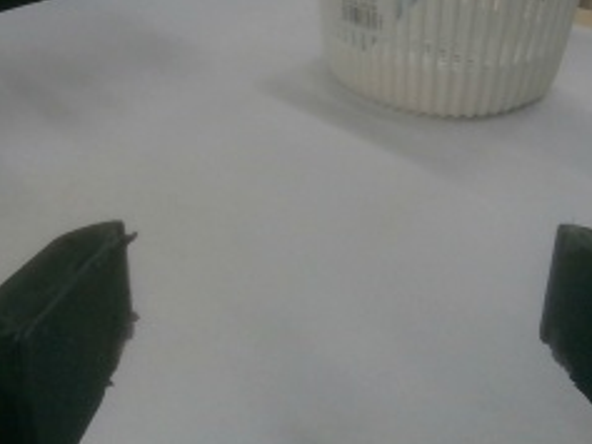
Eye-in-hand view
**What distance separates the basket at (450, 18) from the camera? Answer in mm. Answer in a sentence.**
The depth of the basket at (450, 18) is 269 millimetres.

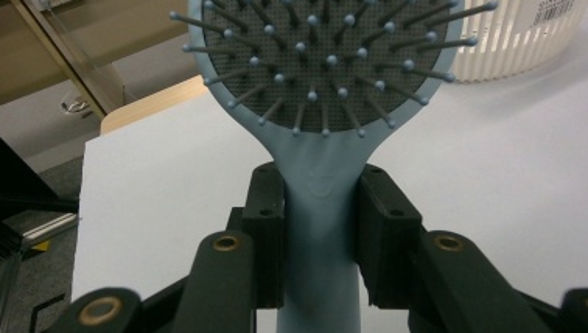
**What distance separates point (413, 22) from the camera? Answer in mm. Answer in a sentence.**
The depth of point (413, 22) is 76 millimetres.

